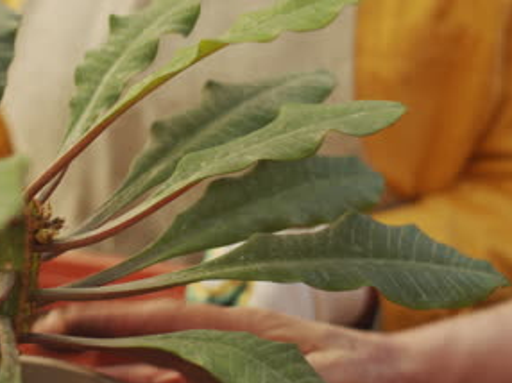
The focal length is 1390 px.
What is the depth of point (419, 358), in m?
0.599
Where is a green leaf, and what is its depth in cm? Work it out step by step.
Location: (344, 267)
Edge pixels: (43, 292), (491, 267)
Apparent span = sqrt((491 - 43)^2 + (292 - 267)^2) = 449 px
Actual span ≈ 16.0 cm
Depth = focal length * actual span / apparent span = 1390 * 16.0 / 449 = 49.5 cm
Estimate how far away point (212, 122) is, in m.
0.529
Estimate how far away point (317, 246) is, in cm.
50.0
